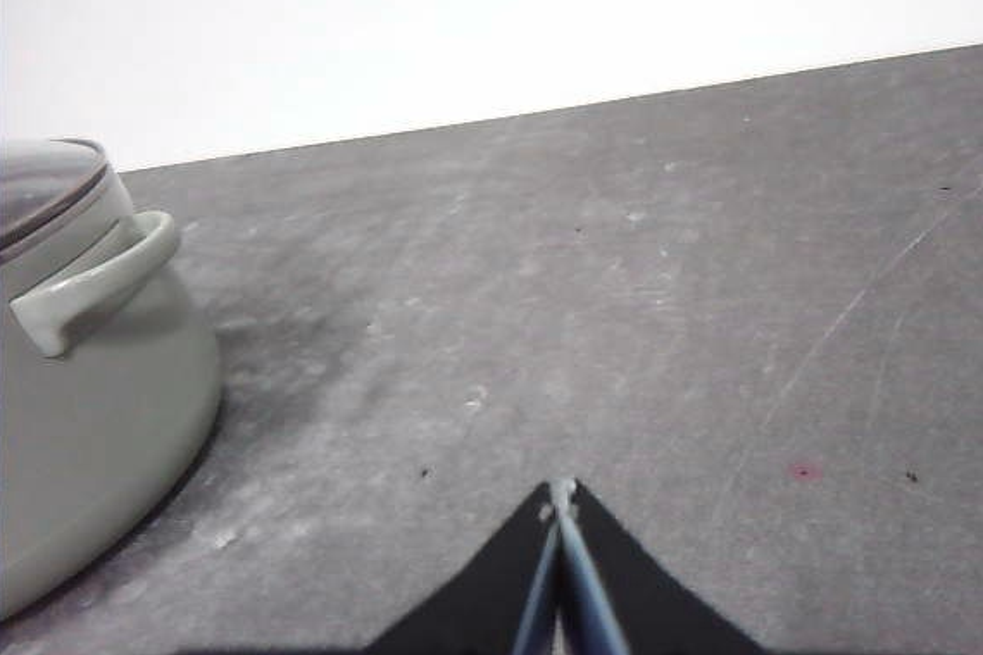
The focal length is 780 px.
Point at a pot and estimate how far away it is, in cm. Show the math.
Location: (107, 349)
Edges: (107, 162), (107, 545)
Apparent size = 545 − 162 = 383 px
Physical size ≈ 16.3 cm
Distance = focal length × physical size / apparent size = 780 × 16.3 / 383 = 33.2 cm
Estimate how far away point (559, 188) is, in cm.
58.7
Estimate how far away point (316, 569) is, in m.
0.305
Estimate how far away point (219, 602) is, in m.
0.301
